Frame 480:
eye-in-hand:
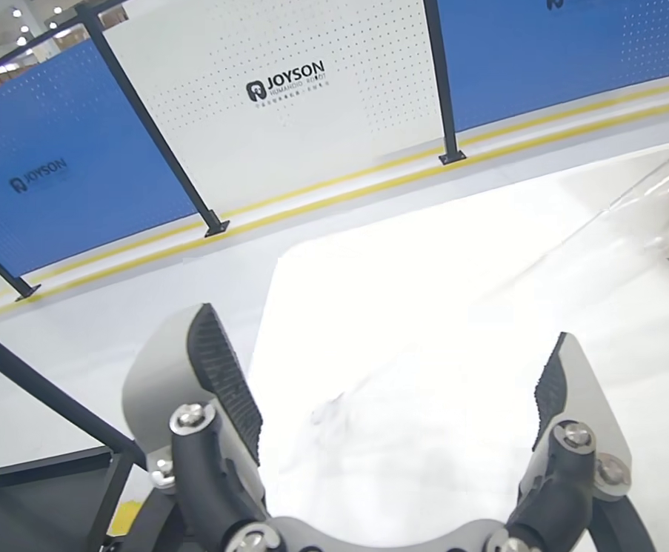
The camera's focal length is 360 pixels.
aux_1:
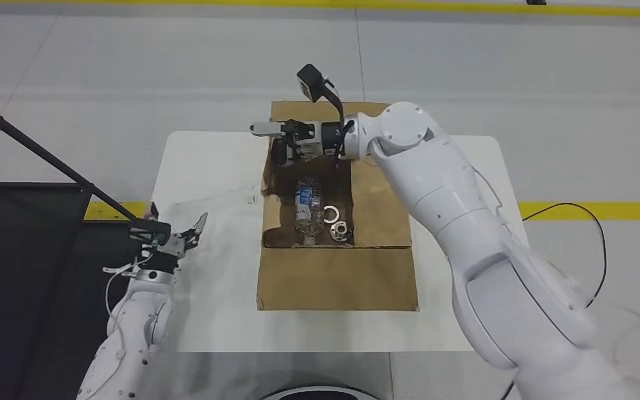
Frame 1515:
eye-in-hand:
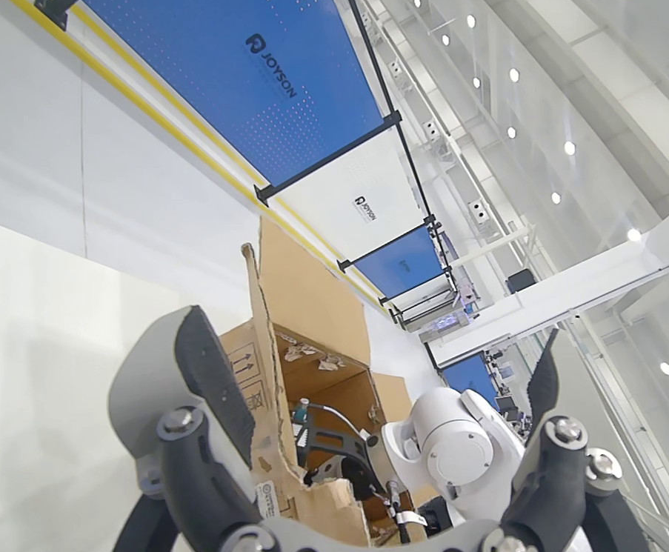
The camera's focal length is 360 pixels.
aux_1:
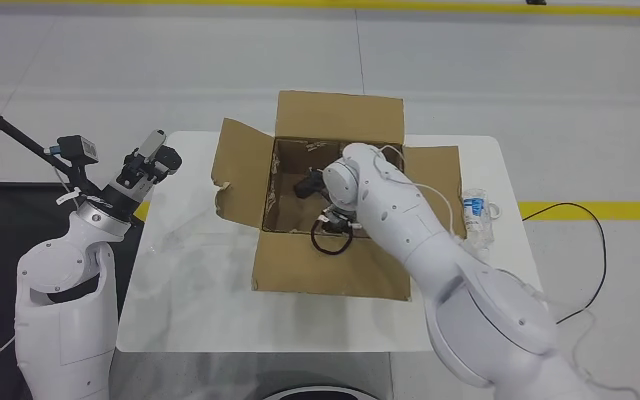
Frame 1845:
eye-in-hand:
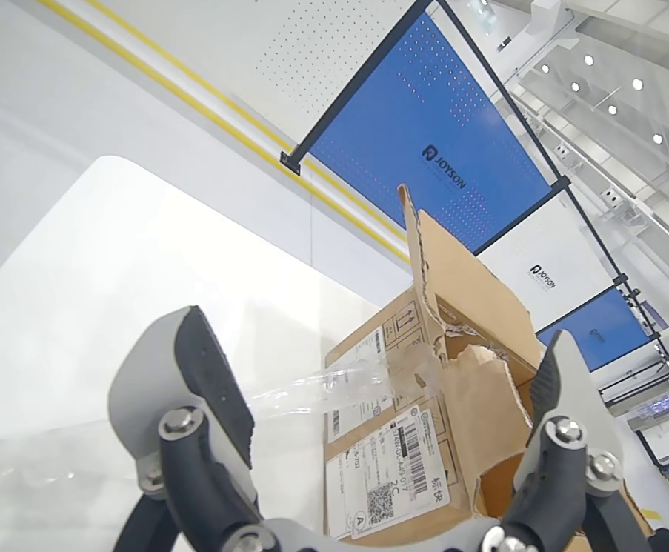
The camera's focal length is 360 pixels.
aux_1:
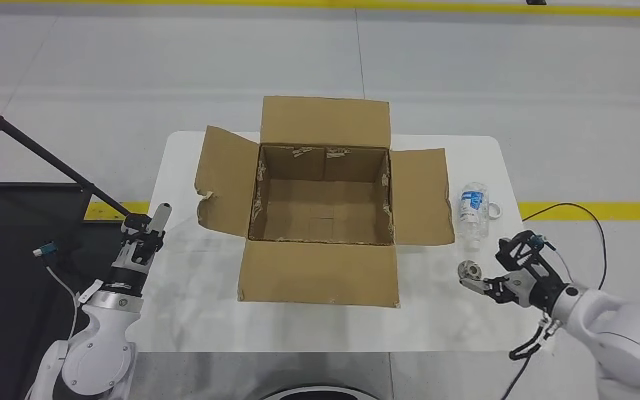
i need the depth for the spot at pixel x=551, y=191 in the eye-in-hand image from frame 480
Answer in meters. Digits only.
0.35
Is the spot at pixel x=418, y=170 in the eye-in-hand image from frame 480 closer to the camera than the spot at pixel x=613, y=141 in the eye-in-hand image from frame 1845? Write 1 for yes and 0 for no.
1
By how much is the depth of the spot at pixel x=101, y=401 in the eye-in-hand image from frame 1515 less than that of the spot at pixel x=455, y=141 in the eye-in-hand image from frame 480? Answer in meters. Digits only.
1.61
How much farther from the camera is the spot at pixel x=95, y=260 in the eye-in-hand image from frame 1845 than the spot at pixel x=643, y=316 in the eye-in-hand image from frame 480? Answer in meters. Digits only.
0.14
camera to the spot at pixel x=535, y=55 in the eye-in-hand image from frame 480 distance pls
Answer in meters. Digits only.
1.74
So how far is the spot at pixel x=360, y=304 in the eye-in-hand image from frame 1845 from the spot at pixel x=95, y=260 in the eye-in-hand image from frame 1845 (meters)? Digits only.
0.36
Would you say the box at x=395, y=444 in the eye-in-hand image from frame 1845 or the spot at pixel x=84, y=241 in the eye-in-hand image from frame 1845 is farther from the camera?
spot at pixel x=84, y=241 in the eye-in-hand image from frame 1845
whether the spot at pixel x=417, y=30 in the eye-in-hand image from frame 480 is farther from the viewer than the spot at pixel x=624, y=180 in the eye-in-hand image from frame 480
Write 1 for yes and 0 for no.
1
